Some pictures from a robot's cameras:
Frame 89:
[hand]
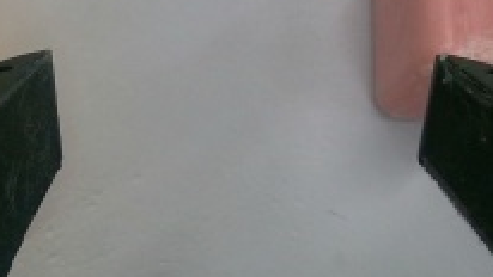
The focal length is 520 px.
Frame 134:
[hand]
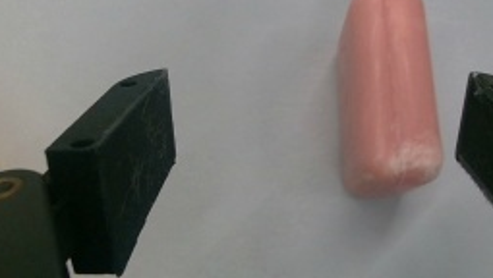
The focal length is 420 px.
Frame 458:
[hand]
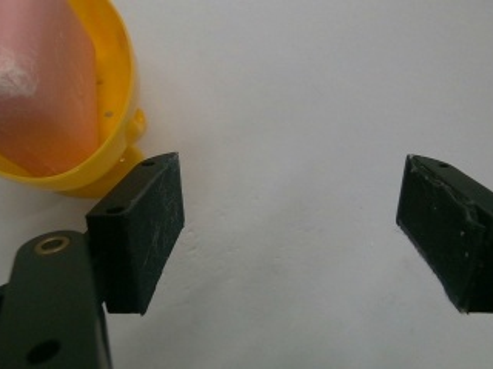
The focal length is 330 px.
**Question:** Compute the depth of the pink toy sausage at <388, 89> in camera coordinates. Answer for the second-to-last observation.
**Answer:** 6 inches

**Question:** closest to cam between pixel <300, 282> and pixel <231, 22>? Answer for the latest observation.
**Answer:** Pixel <300, 282>

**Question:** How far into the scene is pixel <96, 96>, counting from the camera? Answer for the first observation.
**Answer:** 8 inches

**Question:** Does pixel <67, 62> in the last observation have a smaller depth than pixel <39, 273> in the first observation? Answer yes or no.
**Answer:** Yes

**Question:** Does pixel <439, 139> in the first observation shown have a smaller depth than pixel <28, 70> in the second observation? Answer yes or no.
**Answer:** Yes

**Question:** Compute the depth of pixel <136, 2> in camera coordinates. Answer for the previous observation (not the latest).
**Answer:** 9 inches

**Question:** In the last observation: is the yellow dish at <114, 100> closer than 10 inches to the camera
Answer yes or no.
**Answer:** Yes

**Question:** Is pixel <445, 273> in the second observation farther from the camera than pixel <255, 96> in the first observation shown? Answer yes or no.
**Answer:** No

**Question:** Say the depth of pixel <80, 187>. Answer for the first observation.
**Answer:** 8 inches

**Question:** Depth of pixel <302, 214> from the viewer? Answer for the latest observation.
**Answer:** 7 inches

